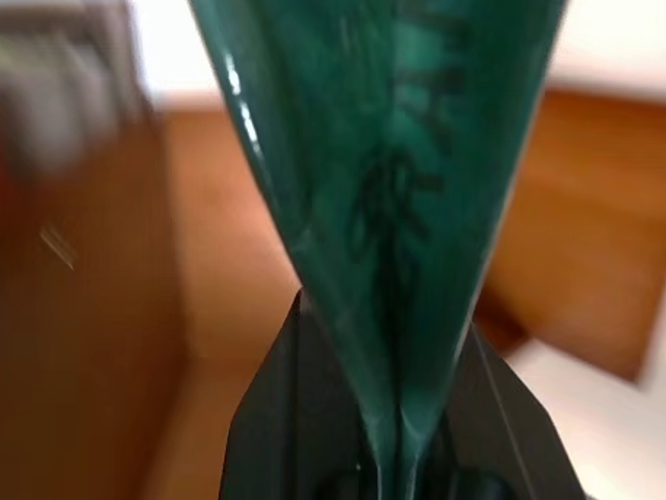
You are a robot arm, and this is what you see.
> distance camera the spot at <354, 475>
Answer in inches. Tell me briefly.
Around 2.4 inches.
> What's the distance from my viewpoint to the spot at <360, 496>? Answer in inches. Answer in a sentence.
It's 2.5 inches away.
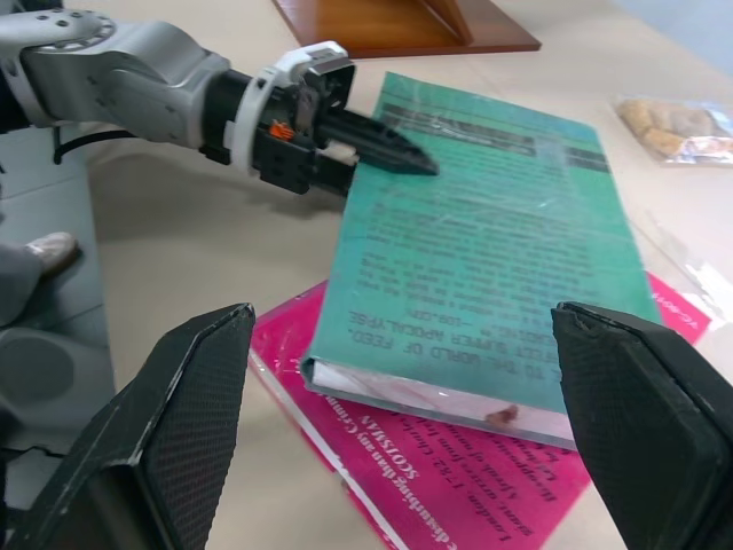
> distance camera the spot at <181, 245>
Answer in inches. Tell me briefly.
Around 10.5 inches.
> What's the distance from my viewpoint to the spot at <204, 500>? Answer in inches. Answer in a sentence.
It's 2.8 inches away.
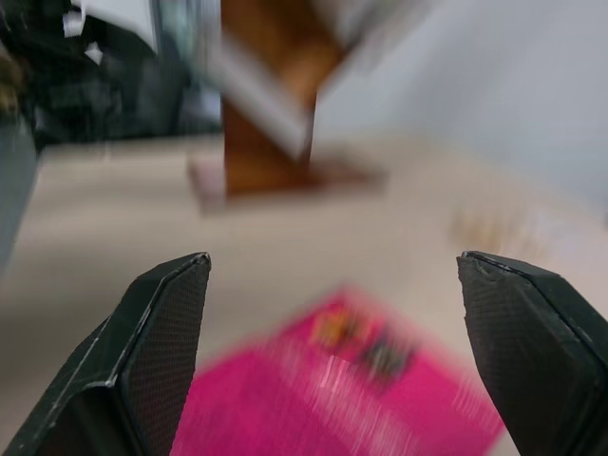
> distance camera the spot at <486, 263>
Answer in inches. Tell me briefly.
Around 3.5 inches.
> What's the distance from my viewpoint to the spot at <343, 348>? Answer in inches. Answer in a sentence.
It's 10.2 inches away.
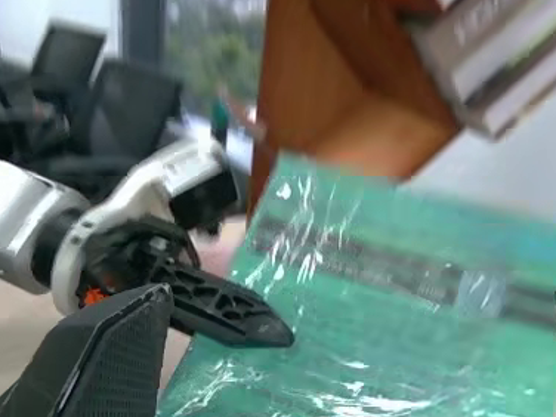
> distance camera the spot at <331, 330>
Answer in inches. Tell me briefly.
Around 9.6 inches.
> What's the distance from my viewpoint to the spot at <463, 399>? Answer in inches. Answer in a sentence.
It's 8.5 inches away.
